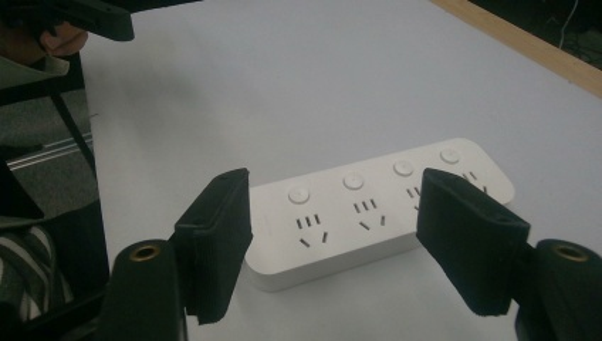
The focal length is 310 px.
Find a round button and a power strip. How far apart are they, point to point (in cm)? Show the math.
Round button: at (402, 166), depth ~ 24.1 cm
Power strip: at (335, 216), depth ~ 21.5 cm
Difference across the image ~ 6.5 cm
Depth difference = 24.1 - 21.5 = 2.6 cm
Straight-line distance = sqrt(difference across the image**2 + depth difference**2) = sqrt(6.5**2 + 2.6**2) = 7.0 cm
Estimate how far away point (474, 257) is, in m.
0.076
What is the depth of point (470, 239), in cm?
7.7
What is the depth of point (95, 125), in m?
0.309
